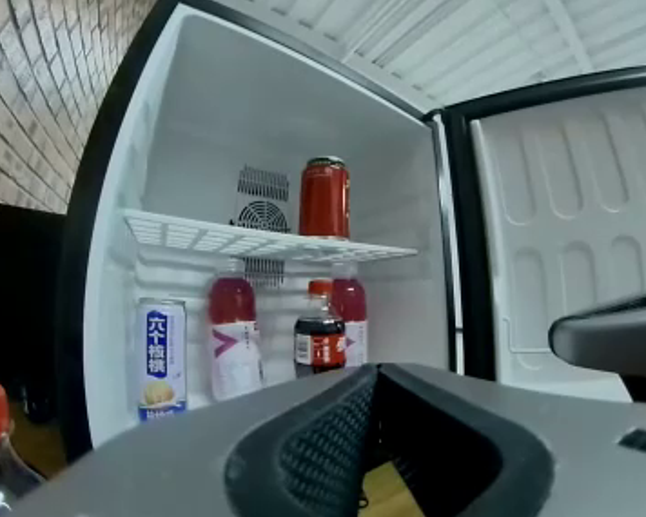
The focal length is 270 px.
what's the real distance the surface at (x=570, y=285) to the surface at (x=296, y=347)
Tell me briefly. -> 33.0 cm or so.
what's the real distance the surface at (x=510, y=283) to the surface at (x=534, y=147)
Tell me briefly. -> 18.6 cm or so.
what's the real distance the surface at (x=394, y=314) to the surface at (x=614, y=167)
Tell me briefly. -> 37.1 cm or so.
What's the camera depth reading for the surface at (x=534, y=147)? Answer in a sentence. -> I'd say 27.5 cm.
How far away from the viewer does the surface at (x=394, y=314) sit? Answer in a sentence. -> Its depth is about 41.3 cm.
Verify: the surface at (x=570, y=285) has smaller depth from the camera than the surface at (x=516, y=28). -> yes
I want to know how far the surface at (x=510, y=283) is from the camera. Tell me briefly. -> Around 29.1 cm.
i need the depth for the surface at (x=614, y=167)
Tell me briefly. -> About 21.1 cm.
